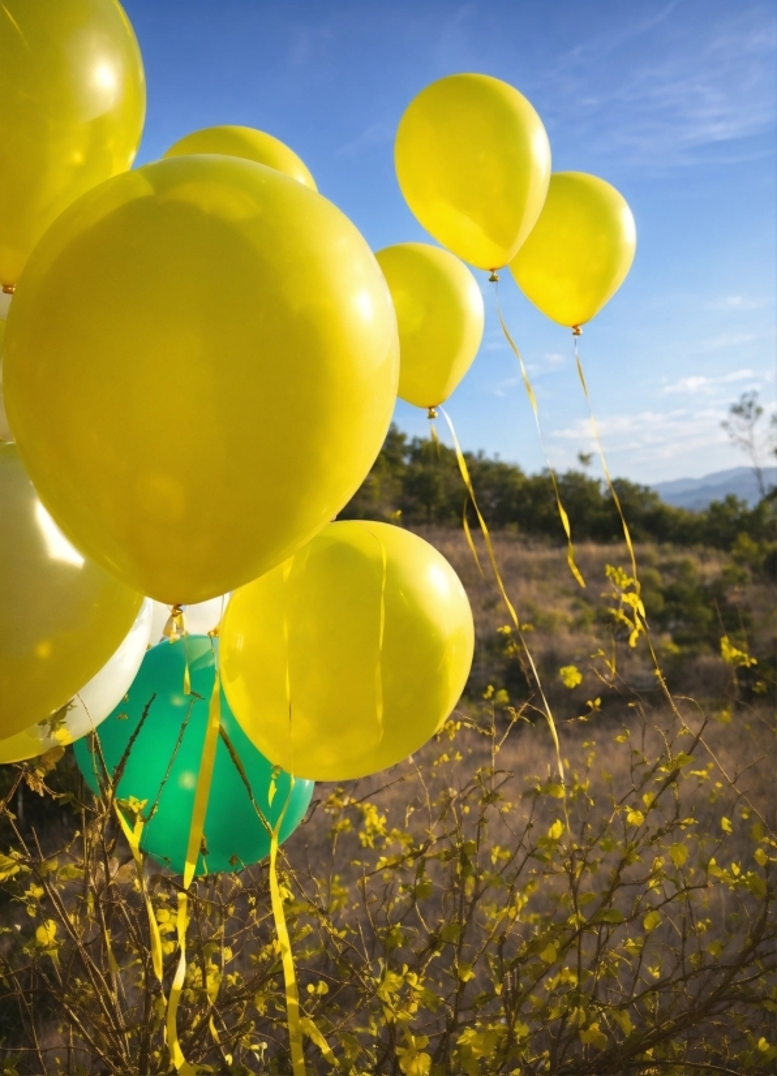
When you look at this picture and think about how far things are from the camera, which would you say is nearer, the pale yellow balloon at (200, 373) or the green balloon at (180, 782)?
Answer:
The pale yellow balloon is nearer.
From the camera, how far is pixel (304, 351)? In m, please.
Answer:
0.852 m from the camera.
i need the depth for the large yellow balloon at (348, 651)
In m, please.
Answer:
That's 1.113 m.
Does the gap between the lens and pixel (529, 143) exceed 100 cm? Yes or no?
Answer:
Yes
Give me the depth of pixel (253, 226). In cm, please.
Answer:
Roughly 85.5 cm from the viewpoint.
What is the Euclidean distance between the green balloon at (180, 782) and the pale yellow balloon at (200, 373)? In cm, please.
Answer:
approx 60.3 cm
